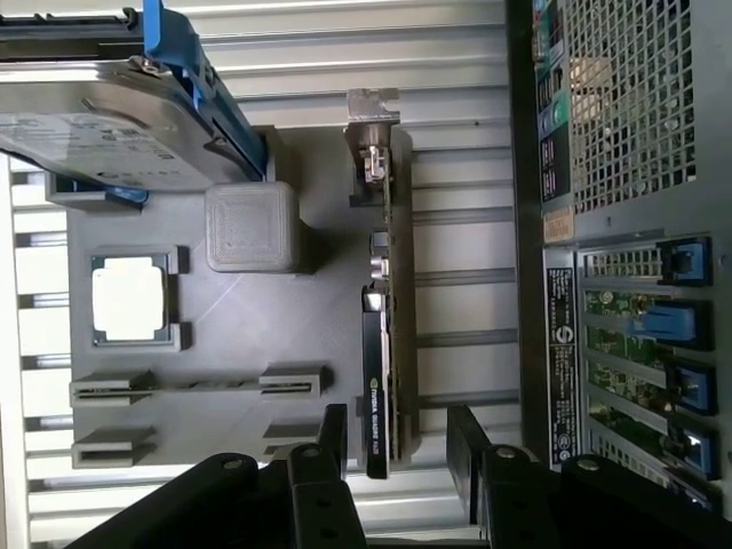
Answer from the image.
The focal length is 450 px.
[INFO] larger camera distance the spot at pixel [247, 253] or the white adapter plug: Not in this picture
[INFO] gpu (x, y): [380, 344]
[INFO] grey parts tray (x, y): [310, 332]
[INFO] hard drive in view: 1
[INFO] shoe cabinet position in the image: Shoe cabinet not found
